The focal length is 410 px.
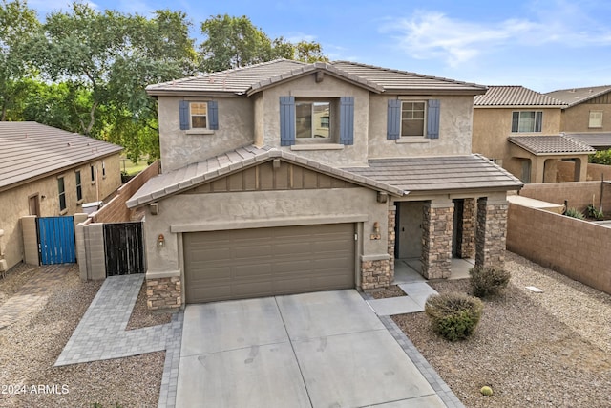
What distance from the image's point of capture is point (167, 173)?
46.1ft

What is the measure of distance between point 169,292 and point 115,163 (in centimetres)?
2131

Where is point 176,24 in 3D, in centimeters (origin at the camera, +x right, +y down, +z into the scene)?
(-1234, -1713, 3925)

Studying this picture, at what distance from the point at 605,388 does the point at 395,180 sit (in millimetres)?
7049

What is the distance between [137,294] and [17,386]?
424cm

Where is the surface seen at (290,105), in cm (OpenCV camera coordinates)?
(-46, -303, 1269)

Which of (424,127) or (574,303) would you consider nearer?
(574,303)

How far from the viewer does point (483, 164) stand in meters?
13.9

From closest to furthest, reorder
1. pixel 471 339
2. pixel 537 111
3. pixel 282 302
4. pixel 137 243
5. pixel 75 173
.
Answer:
pixel 471 339
pixel 282 302
pixel 137 243
pixel 75 173
pixel 537 111

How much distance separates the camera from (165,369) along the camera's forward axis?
8.04 m

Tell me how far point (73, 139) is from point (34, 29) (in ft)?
64.1

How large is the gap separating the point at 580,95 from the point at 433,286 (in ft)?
109

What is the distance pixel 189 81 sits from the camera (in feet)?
47.8

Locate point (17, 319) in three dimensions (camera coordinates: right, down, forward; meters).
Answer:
(-7.17, 2.88, 10.25)

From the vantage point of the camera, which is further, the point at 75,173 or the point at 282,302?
the point at 75,173

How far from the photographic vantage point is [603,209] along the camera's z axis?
22562mm

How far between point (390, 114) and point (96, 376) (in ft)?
36.1

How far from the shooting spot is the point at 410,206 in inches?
574

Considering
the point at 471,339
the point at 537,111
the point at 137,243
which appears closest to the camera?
the point at 471,339

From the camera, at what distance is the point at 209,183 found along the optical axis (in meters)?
10.5

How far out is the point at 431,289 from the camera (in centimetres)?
1210

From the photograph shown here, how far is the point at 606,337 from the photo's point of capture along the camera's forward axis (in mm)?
9367

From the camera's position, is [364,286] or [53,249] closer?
[364,286]
